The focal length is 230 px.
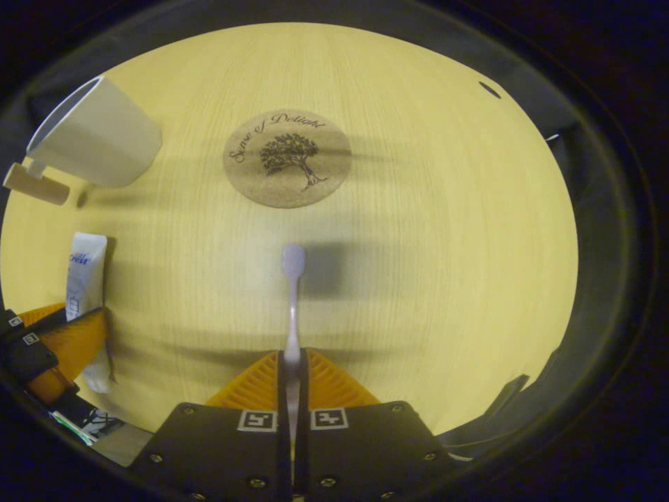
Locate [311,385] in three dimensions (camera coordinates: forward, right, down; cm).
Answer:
(9.1, -0.7, 7.1)

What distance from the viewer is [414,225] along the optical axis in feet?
0.52

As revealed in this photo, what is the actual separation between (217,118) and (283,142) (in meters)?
0.07

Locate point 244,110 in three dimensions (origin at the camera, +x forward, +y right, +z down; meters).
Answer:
(0.152, -0.067, -0.140)

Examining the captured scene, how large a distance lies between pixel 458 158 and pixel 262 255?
19.5cm

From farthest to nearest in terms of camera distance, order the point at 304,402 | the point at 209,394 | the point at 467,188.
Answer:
the point at 467,188 → the point at 209,394 → the point at 304,402

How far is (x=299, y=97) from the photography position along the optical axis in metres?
0.16

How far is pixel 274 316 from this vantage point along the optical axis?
13.9 centimetres

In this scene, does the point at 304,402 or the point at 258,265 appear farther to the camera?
the point at 258,265

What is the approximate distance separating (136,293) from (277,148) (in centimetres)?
16.6

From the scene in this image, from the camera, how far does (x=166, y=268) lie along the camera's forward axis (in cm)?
13.1

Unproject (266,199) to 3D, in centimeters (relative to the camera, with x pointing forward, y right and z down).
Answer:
(14.4, -4.3, -4.0)

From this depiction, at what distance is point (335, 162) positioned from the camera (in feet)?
0.50

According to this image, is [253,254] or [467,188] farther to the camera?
[467,188]

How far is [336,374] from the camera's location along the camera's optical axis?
0.10 m

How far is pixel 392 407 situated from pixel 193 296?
142 millimetres

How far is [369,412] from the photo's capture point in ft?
0.21

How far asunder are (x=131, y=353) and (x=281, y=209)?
0.615ft

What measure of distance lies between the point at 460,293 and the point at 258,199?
6.59 inches

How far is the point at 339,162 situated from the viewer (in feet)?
0.51

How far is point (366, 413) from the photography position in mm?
64

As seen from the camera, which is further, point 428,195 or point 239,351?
point 428,195

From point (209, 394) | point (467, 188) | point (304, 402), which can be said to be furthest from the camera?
point (467, 188)
